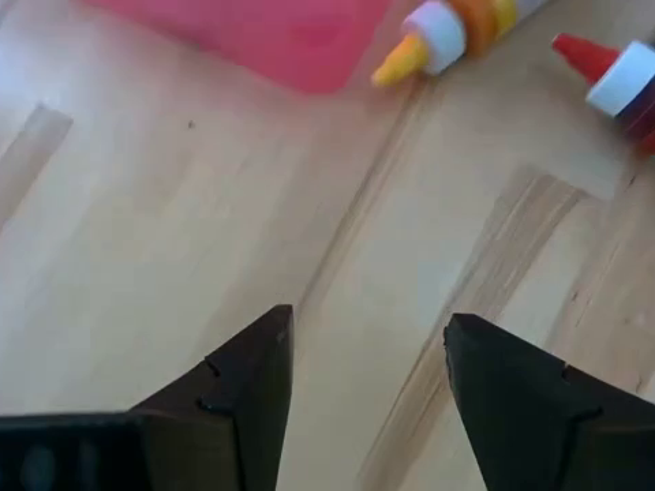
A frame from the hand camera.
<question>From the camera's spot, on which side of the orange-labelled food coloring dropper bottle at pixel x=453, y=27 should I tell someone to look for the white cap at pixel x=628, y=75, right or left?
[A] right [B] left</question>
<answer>A</answer>
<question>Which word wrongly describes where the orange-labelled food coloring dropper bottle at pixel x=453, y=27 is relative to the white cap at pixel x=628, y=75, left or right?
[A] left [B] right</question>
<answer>B</answer>
